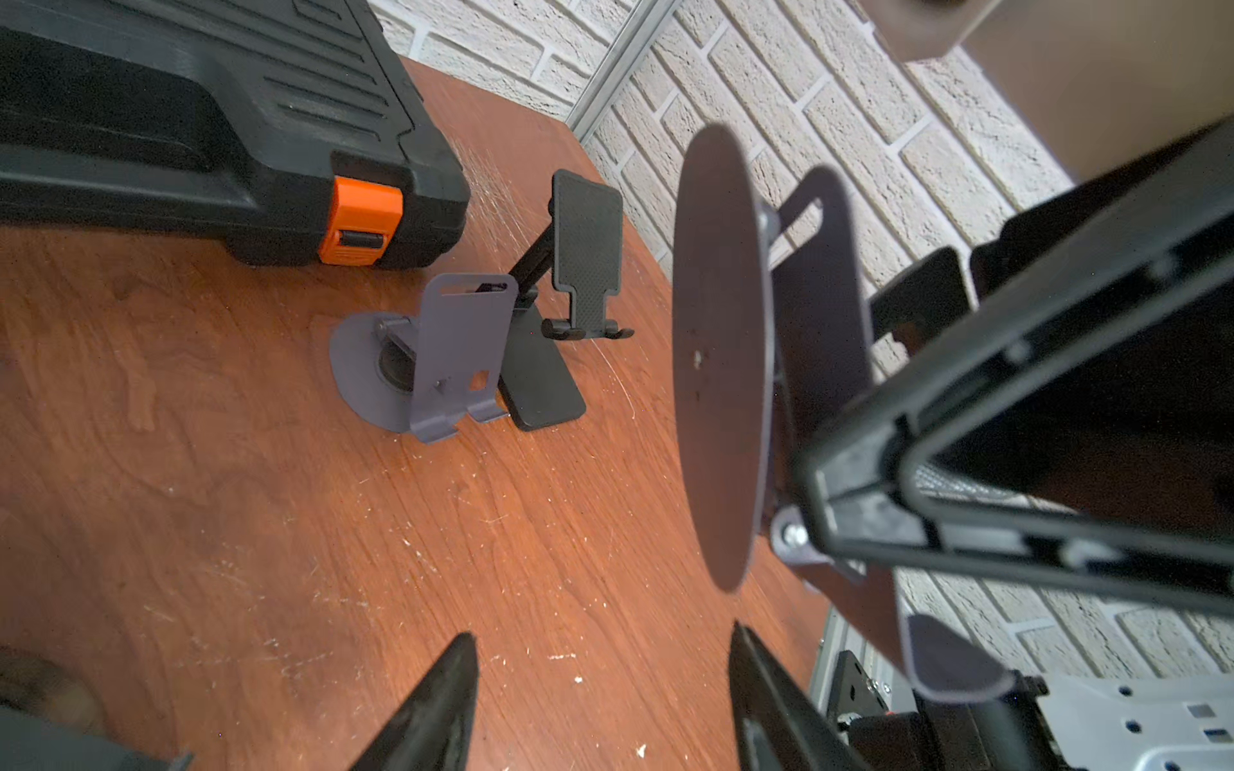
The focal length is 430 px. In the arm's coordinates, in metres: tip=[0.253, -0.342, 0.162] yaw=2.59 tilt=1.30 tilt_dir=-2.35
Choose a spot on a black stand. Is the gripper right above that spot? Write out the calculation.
Black stand: pixel (576, 247)
Spot straight below the gripper: (608, 642)
Error right in the picture ≈ 0.007 m (measured in the arm's xy plane; from this camera angle, the point appears left of the landing spot)
Error up in the picture ≈ 0.225 m
Picture right, in the arm's axes = (cos(yaw), sin(yaw)) = (cos(2.59), sin(2.59)) = (-0.852, 0.524)
Picture up, in the arm's axes = (-sin(yaw), cos(yaw)) = (-0.524, -0.852)
Move = error right * picture right + error up * picture up = 0.007 * (-0.852, 0.524) + 0.225 * (-0.524, -0.852) = (-0.124, -0.188) m
Target = tip + move = (0.253, -0.342) + (-0.124, -0.188) = (0.129, -0.530) m
Length of the move = sqrt((-0.124)^2 + (-0.188)^2) = 0.225 m
Lined up (within 0.02 m)? 0.225 >= 0.02, so no
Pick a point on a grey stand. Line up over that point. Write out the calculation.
Grey stand: pixel (418, 367)
Spot straight below the gripper: (608, 642)
Error right in the picture ≈ -0.047 m
Error up in the picture ≈ 0.128 m
Picture right, in the arm's axes = (cos(yaw), sin(yaw)) = (cos(2.59), sin(2.59)) = (-0.852, 0.524)
Picture up, in the arm's axes = (-sin(yaw), cos(yaw)) = (-0.524, -0.852)
Move = error right * picture right + error up * picture up = -0.047 * (-0.852, 0.524) + 0.128 * (-0.524, -0.852) = (-0.027, -0.134) m
Target = tip + move = (0.253, -0.342) + (-0.027, -0.134) = (0.226, -0.476) m
Length of the move = sqrt((-0.027)^2 + (-0.134)^2) = 0.137 m
Lined up before moving (within 0.02 m)? 0.137 >= 0.02, so no
